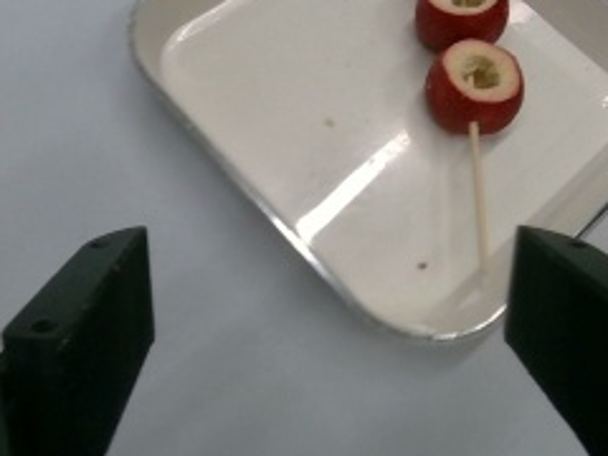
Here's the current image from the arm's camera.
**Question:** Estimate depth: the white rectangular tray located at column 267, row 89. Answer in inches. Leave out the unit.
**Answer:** 7.4

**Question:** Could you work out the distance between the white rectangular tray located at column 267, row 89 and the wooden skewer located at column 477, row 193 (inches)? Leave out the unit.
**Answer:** 3.1

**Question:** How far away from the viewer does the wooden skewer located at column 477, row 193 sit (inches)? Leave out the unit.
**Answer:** 7.2

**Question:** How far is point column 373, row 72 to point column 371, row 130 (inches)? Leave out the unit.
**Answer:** 1.0

